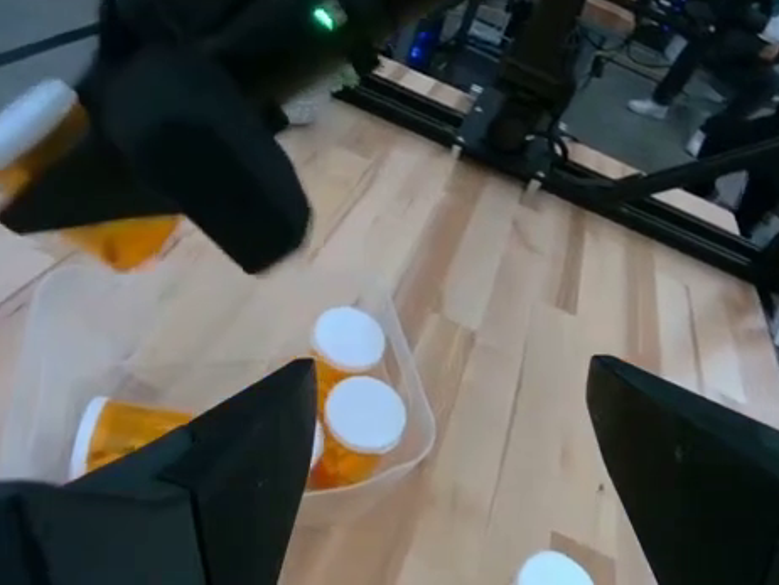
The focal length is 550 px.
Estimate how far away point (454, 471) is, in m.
0.371
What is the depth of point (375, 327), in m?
0.345
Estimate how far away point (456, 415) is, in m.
0.406
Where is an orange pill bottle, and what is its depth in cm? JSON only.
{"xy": [122, 425], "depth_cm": 27.7}
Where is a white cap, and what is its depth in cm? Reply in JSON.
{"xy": [365, 407], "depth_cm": 30.1}
